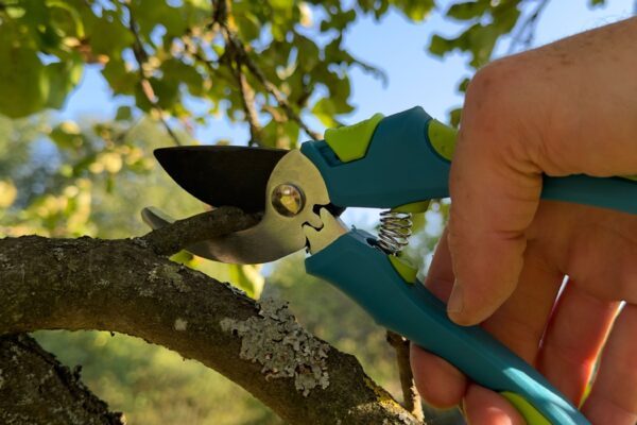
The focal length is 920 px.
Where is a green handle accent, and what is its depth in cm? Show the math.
Position in the image: (353, 138)
Endpoints: (332, 150), (382, 118)
Size in the image = √((382 - 332)² + (150 - 118)²) = 59 px
True size ≈ 2.3 cm
Depth = focal length · true size / size in the image = 920 · 2.3 / 59 = 35.9 cm
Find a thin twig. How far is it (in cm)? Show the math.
Position in the image: (406, 375)
Endpoints: (393, 332), (418, 420)
Size in the image = √((418 - 393)² + (420 - 332)²) = 91 px
True size ≈ 3.9 cm
Depth = focal length · true size / size in the image = 920 · 3.9 / 91 = 39.4 cm
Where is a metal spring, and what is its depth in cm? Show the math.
Position in the image: (394, 231)
Endpoints: (390, 254), (398, 213)
Size in the image = √((398 - 390)² + (254 - 213)²) = 42 px
True size ≈ 1.7 cm
Depth = focal length · true size / size in the image = 920 · 1.7 / 42 = 37.2 cm
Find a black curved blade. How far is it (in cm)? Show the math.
Position in the image: (222, 173)
Endpoints: (159, 163), (268, 179)
Size in the image = √((268 - 159)² + (179 - 163)²) = 110 px
True size ≈ 4.5 cm
Depth = focal length · true size / size in the image = 920 · 4.5 / 110 = 37.6 cm
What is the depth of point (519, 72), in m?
0.309
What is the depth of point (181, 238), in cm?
33.5
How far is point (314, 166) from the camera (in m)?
0.372
